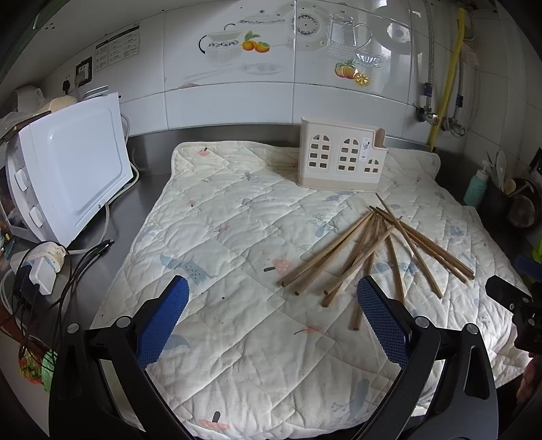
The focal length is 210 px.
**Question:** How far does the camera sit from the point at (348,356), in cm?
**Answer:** approximately 16.3 cm

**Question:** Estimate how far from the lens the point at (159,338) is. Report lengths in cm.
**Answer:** approximately 6.8 cm

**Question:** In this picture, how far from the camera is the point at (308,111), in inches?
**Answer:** approximately 18.4 in

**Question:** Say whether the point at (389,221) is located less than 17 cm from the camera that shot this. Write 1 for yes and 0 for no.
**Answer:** 0

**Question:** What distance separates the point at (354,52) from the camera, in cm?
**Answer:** approximately 36.7 cm

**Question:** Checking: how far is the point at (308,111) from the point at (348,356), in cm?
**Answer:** approximately 50.6 cm

